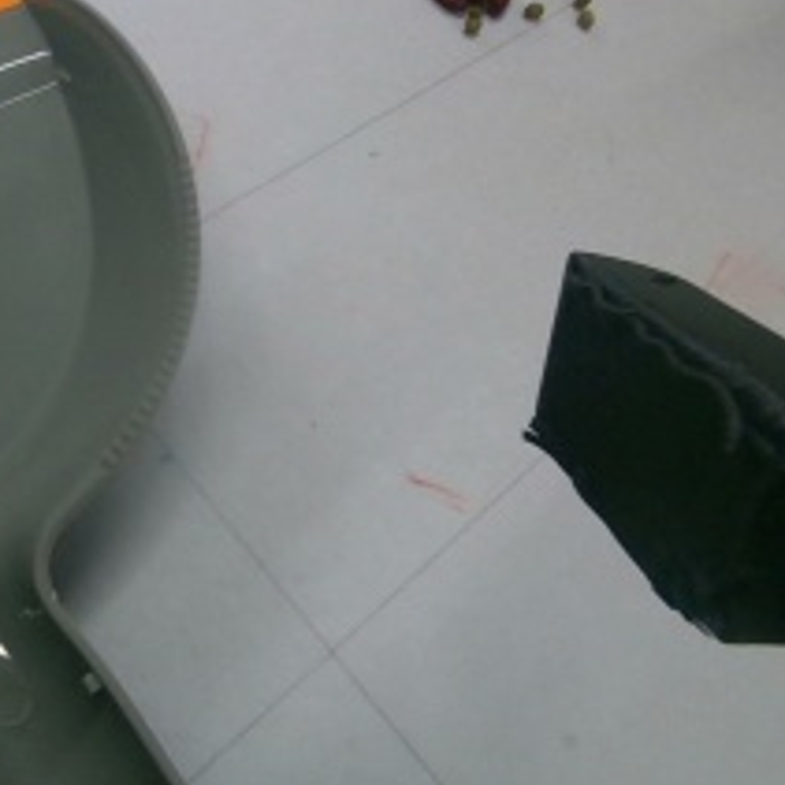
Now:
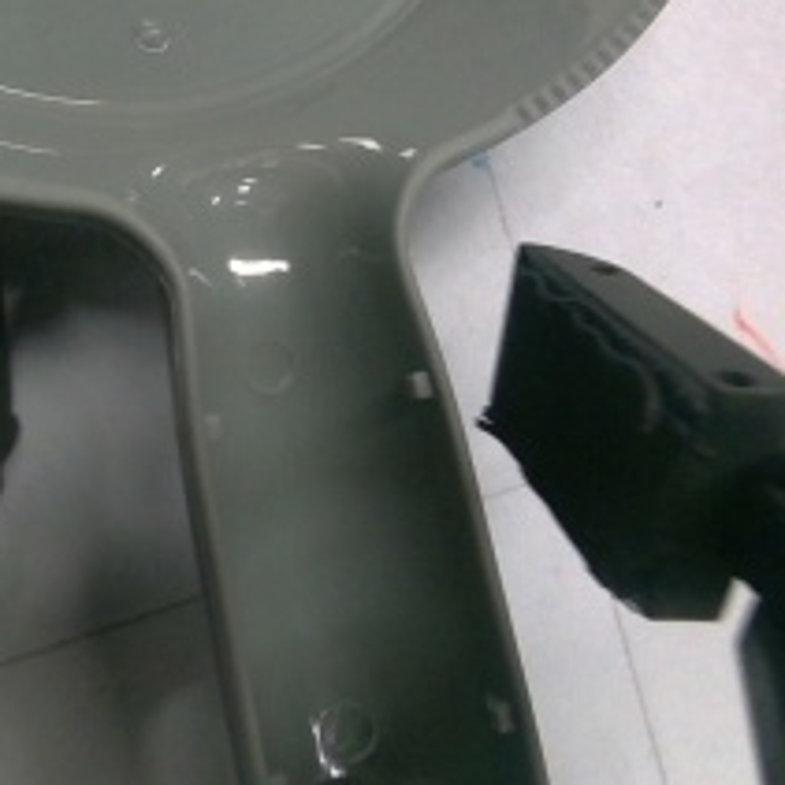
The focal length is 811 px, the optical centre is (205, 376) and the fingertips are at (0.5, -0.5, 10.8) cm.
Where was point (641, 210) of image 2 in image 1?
[304, 434]
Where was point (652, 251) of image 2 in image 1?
[328, 460]
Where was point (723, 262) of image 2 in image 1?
[383, 444]
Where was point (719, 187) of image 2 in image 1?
[357, 394]
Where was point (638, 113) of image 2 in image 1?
[268, 372]
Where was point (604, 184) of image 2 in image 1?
[266, 430]
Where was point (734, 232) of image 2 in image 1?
[382, 420]
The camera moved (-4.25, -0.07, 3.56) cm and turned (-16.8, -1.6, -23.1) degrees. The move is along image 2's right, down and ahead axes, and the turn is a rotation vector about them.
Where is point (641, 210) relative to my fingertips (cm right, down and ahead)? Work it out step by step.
Same point in image 1: (304, 434)
Lens distortion: small
Corrected for the turn = (304, 434) rotated by (16.8, 1.6, 23.1) degrees = (345, 240)
Parallax in x = 345 - 641 = -296 px
Pixels from centre = 345 - 205 = 140 px
Depth = (focal length × move right - pixels from centre × move ahead) / parallax = (811 × (-4.25) - 140 × 3.56) / (-296) = (-3446.75 - 498.4) / (-296) = -3945.15 / (-296) = 13.3 cm
Right of the camera = (x - centre x) × depth / focal length = (641 - 205) × 13.3 / 811 = 7.2 cm
Down from the camera = (y - centre y) × depth / focal length = (210 - 376) × 13.3 / 811 = -2.7 cm
Offset = (right, down, depth) - fingertips = (7.2, -2.7, 13.3) - (0.5, -0.5, 10.8) = (6.7, -2.2, 2.5) cm
Between the fingers? no
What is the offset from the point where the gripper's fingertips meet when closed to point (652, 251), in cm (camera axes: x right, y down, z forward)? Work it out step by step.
Same point in image 1: (328, 460)
Lens distortion: small
Corrected for the turn = (328, 460) rotated by (16.8, 1.6, 23.1) degrees = (356, 273)
Parallax in x = 356 - 652 = -296 px
Pixels from centre = 356 - 205 = 151 px
Depth = (focal length × move right - pixels from centre × move ahead) / parallax = (811 × (-4.25) - 151 × 3.56) / (-296) = (-3446.75 - 537.56) / (-296) = -3984.31 / (-296) = 13.5 cm
Right of the camera = (x - centre x) × depth / focal length = (652 - 205) × 13.5 / 811 = 7.4 cm
Down from the camera = (y - centre y) × depth / focal length = (251 - 376) × 13.5 / 811 = -2.1 cm
Offset = (right, down, depth) - fingertips = (7.4, -2.1, 13.5) - (0.5, -0.5, 10.8) = (6.9, -1.6, 2.7) cm
Between the fingers? no
